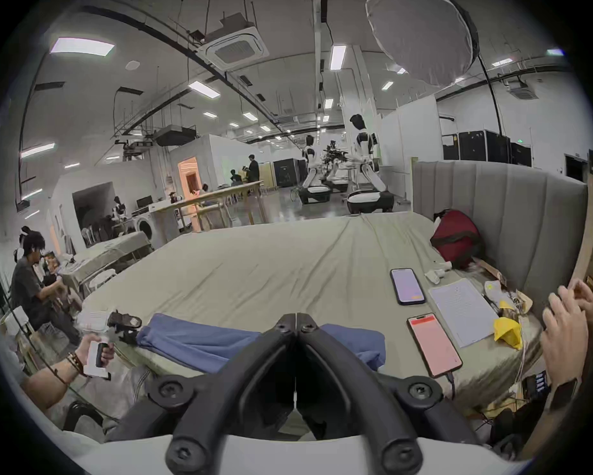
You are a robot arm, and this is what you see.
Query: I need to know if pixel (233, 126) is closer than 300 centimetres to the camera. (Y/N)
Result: N
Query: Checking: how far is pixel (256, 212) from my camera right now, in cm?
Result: 438.4 centimetres
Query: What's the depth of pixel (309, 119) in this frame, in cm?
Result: 753.0 centimetres
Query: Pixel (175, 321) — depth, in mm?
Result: 432 millimetres
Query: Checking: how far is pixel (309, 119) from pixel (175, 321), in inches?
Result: 365.3 inches
